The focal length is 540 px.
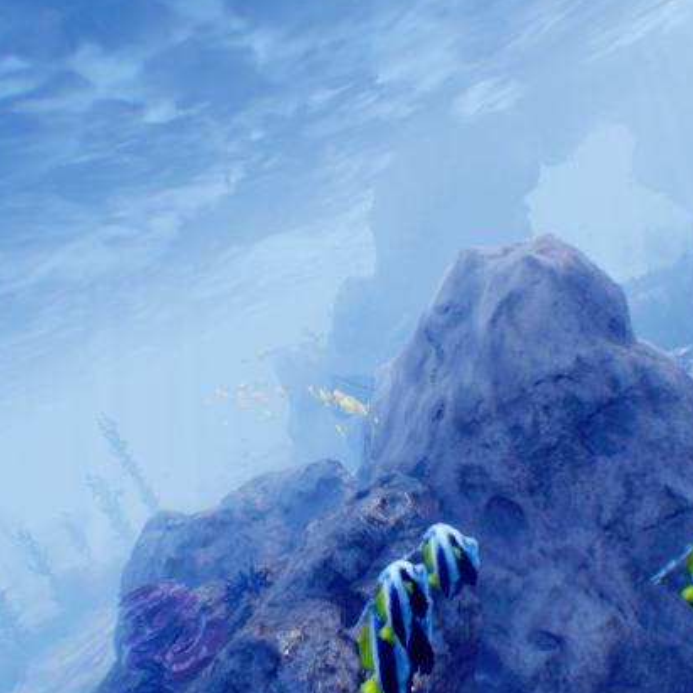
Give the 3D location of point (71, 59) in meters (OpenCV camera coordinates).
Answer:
(-5.45, -5.60, 11.75)

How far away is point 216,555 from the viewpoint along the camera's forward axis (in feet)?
29.5

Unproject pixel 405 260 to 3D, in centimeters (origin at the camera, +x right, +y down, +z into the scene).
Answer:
(325, -444, 2985)

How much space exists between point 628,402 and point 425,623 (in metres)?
3.88

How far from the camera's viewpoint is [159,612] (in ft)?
18.8

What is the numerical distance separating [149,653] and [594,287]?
6.72m

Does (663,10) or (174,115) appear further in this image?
(663,10)

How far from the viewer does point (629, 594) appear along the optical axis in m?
5.03

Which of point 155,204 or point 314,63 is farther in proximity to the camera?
point 155,204

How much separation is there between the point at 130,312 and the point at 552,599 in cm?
3309

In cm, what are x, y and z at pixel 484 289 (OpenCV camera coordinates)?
(171, -66, 671)

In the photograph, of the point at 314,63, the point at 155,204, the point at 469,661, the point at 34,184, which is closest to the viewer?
the point at 469,661

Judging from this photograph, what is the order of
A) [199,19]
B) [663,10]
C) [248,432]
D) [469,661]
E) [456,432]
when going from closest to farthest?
[469,661] < [456,432] < [199,19] < [663,10] < [248,432]

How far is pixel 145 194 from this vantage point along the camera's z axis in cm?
1928

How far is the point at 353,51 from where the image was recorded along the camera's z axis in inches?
663

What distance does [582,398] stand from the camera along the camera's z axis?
18.3ft

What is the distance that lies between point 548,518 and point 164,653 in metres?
4.32

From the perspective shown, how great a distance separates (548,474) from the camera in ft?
18.0

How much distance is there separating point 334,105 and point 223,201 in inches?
252

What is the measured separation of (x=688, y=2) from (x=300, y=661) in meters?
35.2

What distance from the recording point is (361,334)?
30411 mm

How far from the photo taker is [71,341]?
33913mm

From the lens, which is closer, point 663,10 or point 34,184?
point 34,184
